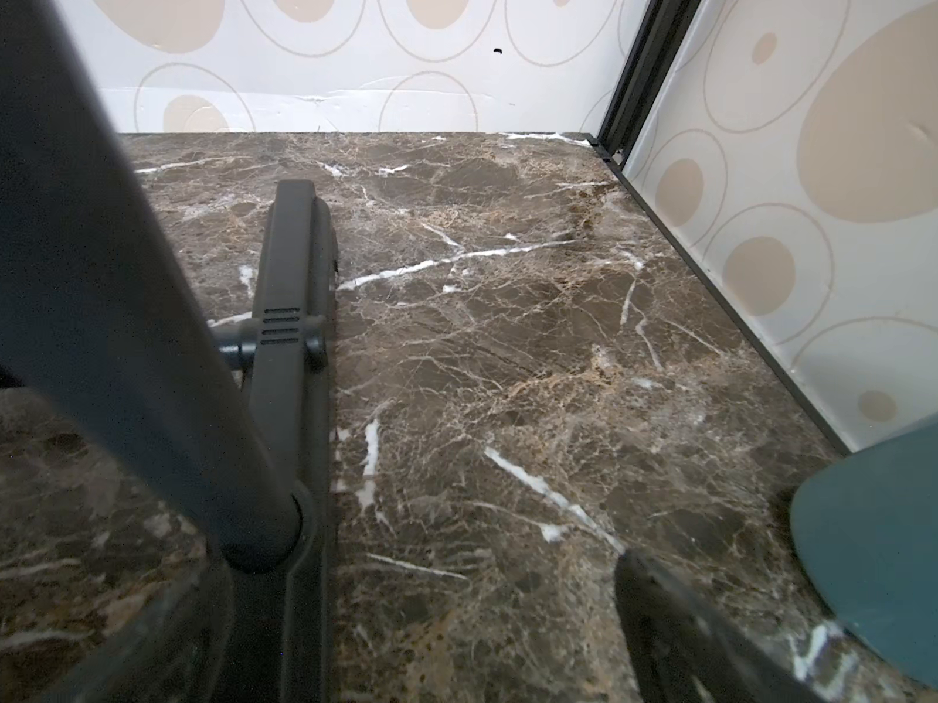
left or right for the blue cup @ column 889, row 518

Right.

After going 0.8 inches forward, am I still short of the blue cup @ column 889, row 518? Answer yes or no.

Yes.

